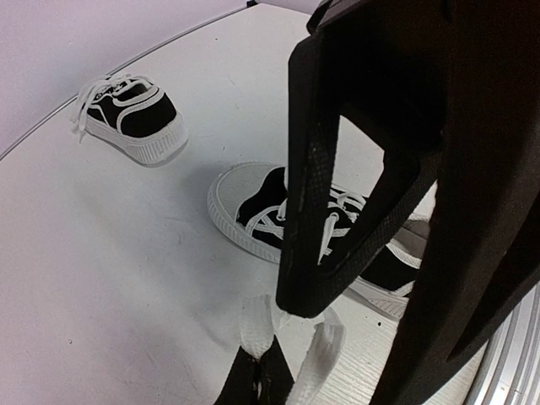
The point at (126,313): less than 90 millimetres from camera? Reply YES or NO. NO.
Which has the larger depth value, the point at (112,18) or the point at (437,162)? The point at (112,18).
Hey, which is nearer the camera, the point at (269,170) or the point at (79,140)? The point at (269,170).
The point at (437,162) and the point at (79,140): distance, in millimetres? Roughly is fine. Say it as you would aloud. Four hundred forty-five millimetres.
The point at (288,245) — depth, in millimetres? Roughly is fine. Say it as you would aloud. Seventy-four millimetres.
